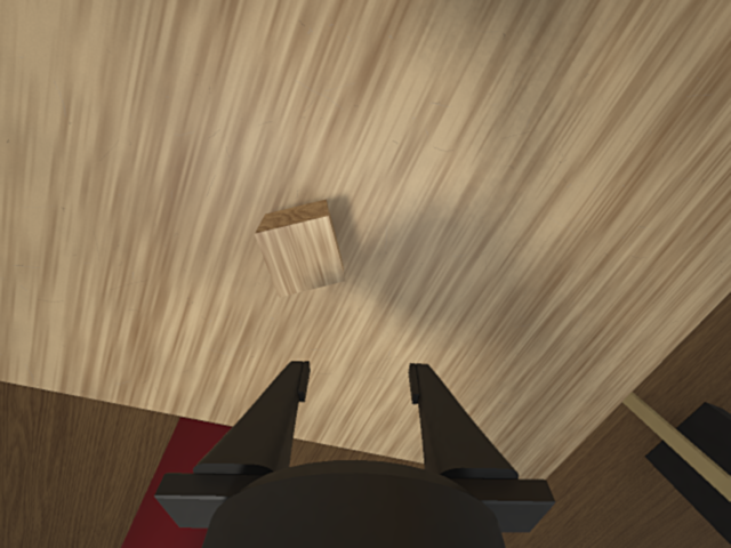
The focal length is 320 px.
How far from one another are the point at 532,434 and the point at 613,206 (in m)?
0.24

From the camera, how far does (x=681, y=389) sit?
1.38 metres

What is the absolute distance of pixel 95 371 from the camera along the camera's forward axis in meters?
0.24

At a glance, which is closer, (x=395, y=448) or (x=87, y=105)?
(x=87, y=105)

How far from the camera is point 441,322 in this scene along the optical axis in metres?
0.27

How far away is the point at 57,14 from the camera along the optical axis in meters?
0.15

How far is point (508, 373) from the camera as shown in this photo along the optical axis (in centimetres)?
30.1

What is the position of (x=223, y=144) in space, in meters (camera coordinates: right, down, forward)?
(-0.082, -0.075, 0.188)

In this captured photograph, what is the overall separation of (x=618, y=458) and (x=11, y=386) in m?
2.37

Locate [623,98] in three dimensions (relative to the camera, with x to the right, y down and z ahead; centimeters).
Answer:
(16.5, -11.2, 20.8)

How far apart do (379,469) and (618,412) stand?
1.79 meters

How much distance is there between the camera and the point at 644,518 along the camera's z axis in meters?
1.85

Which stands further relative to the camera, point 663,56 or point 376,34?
point 663,56

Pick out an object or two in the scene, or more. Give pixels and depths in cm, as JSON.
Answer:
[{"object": "cube", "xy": [300, 248], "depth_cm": 17.9}]

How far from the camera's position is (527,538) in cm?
175.7

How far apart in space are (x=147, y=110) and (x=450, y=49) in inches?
6.71

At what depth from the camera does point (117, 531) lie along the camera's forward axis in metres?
1.27

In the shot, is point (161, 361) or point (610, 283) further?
point (610, 283)
